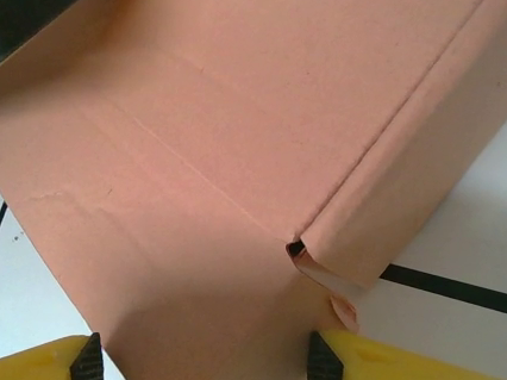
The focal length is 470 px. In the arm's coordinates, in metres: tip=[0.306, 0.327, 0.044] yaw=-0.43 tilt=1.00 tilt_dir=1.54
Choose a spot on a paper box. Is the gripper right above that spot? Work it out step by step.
Paper box: pixel (299, 63)
Going straight down, the gripper lands at: (205, 358)
Offset right in the picture ≈ 0.030 m
Offset up in the picture ≈ 0.051 m
Picture right, in the arm's axes = (cos(yaw), sin(yaw)) = (cos(-0.43), sin(-0.43)) = (0.909, -0.417)
Picture up, in the arm's axes = (-sin(yaw), cos(yaw)) = (0.417, 0.909)
Move = offset right × picture right + offset up × picture up = 0.030 × (0.909, -0.417) + 0.051 × (0.417, 0.909) = (0.049, 0.034) m
New position = tip + move = (0.306, 0.327) + (0.049, 0.034) = (0.355, 0.361) m
Distance to move = √(0.049² + 0.034²) = 0.060 m
Lined up (within 0.02 m)? 0.060 ≥ 0.02, so no
